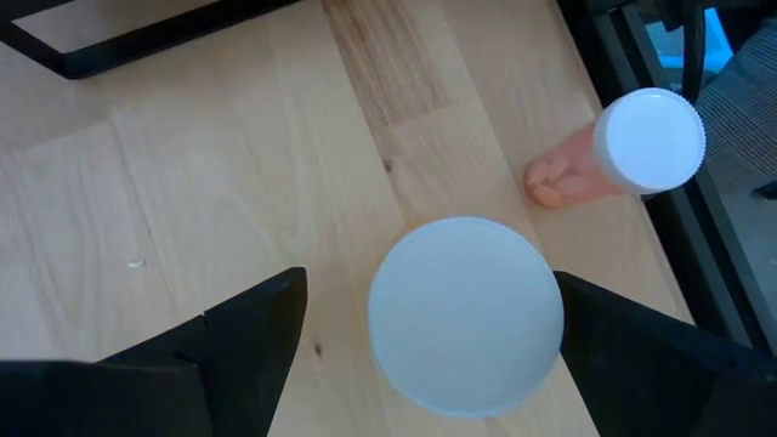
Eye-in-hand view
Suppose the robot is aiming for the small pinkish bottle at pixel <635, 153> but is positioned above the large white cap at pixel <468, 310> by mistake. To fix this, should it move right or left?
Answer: right
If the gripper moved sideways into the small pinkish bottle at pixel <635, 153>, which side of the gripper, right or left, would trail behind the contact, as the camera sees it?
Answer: left
